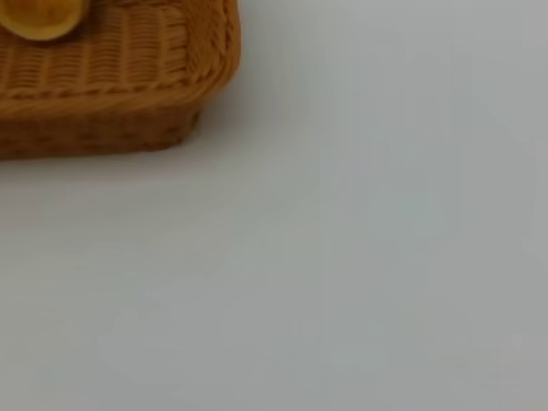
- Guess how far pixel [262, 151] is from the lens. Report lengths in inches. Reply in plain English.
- Looking through the camera, pixel [262, 151] is about 21 in away.
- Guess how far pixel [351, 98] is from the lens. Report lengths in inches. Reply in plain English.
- Looking through the camera, pixel [351, 98] is about 22 in away.
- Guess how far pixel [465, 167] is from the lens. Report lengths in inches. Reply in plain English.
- Looking through the camera, pixel [465, 167] is about 20 in away.
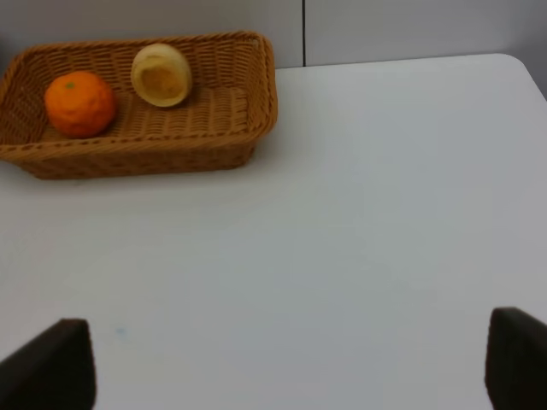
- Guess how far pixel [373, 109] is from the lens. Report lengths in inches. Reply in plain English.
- Looking through the camera, pixel [373, 109] is about 23 in away.
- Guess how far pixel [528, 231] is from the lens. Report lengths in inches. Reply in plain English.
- Looking through the camera, pixel [528, 231] is about 18 in away.
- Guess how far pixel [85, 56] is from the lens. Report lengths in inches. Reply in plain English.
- Looking through the camera, pixel [85, 56] is about 24 in away.
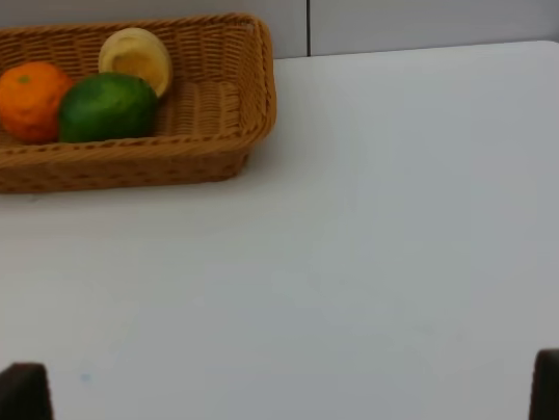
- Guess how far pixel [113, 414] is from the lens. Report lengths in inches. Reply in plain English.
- Looking through the camera, pixel [113, 414] is about 16 in away.
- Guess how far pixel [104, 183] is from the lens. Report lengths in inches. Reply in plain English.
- Looking through the camera, pixel [104, 183] is about 21 in away.
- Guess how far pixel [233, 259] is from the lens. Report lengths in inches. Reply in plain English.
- Looking through the camera, pixel [233, 259] is about 19 in away.
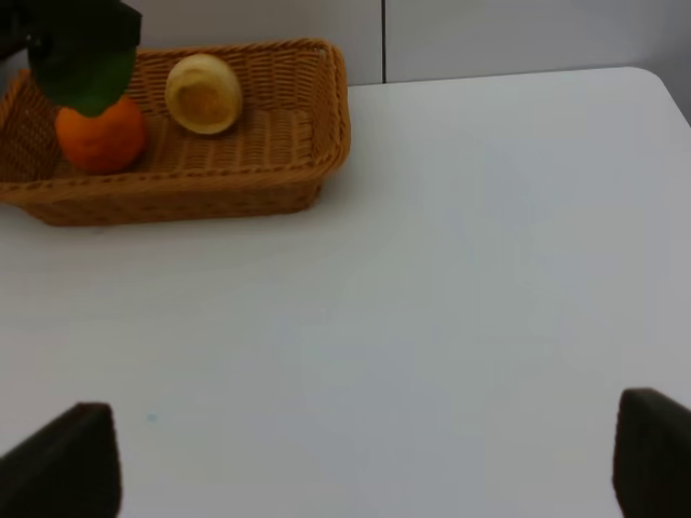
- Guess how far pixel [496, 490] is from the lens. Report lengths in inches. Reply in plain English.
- Looking through the camera, pixel [496, 490] is about 15 in away.
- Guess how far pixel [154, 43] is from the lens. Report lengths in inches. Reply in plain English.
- Looking through the camera, pixel [154, 43] is about 25 in away.
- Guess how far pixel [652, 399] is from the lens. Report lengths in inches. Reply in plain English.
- Looking through the camera, pixel [652, 399] is about 4 in away.
